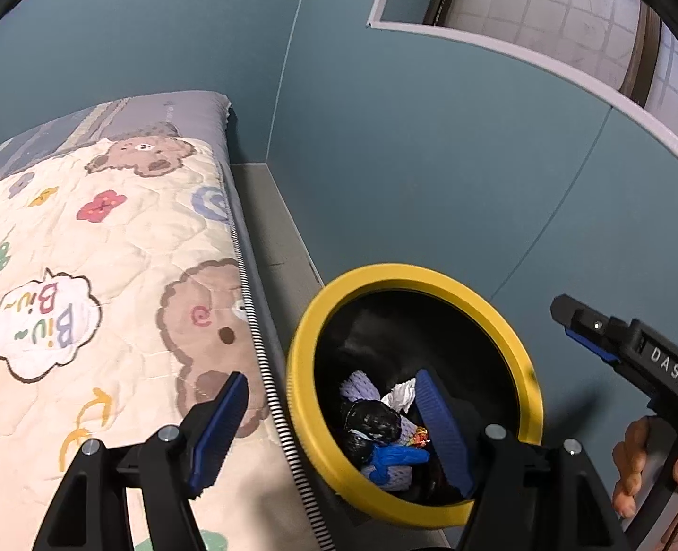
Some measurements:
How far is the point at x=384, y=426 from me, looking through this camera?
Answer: 12.1 inches
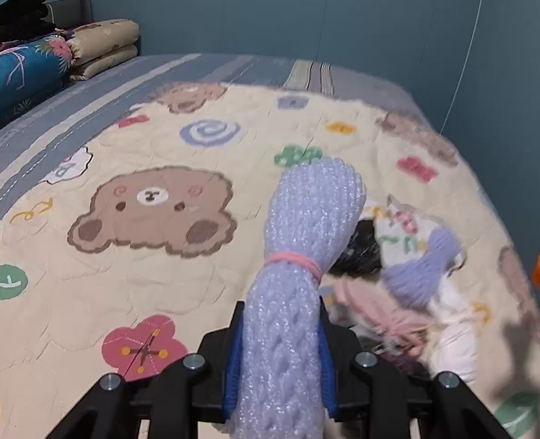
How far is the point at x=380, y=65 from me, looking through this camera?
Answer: 53.1 inches
